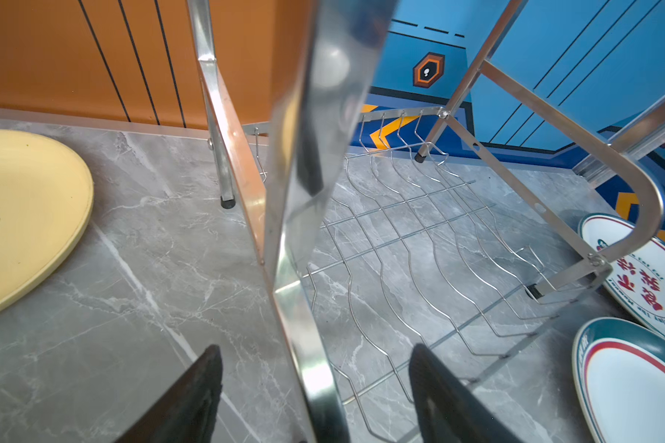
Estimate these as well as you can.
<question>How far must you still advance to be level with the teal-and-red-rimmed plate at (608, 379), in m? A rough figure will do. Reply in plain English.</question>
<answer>Around 0.09 m to go.</answer>
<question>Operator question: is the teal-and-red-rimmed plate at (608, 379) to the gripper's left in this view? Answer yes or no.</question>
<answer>no</answer>
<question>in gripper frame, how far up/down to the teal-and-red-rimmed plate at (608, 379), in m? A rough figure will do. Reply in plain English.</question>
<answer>The gripper should go 0.16 m down.</answer>
